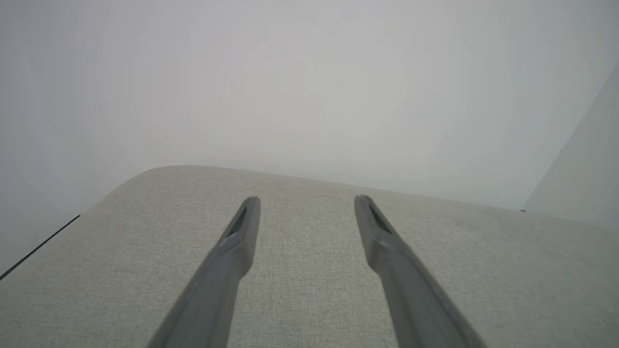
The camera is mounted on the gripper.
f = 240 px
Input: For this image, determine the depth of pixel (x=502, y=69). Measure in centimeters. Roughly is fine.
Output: 50 cm
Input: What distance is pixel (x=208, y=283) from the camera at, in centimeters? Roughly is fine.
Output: 7 cm
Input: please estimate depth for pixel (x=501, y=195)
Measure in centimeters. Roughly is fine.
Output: 67 cm
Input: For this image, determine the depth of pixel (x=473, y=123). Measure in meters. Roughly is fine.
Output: 0.57 m
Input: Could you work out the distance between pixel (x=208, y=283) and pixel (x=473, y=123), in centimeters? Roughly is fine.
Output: 69 cm
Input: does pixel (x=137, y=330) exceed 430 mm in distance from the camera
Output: No
